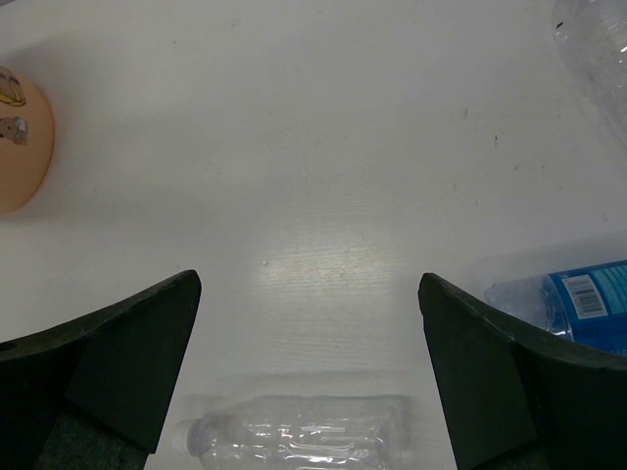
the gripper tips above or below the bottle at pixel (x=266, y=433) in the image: Above.
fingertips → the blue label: 200 millimetres.
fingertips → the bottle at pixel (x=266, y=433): 282 millimetres.
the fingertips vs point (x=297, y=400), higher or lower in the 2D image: Higher.
